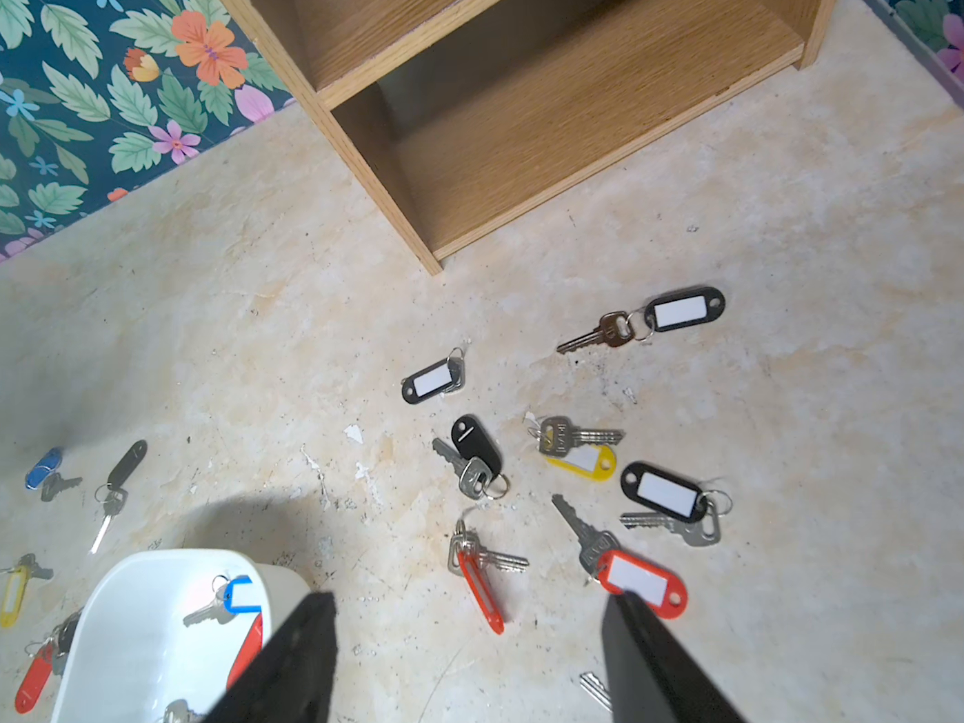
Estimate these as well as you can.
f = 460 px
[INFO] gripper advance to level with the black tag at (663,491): 5.9 inches
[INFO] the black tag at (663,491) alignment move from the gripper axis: right 4.7 inches, then down 4.0 inches
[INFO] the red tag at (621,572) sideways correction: right 3.7 inches
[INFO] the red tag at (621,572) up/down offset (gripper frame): down 5.3 inches
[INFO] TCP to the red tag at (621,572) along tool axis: 4.9 inches
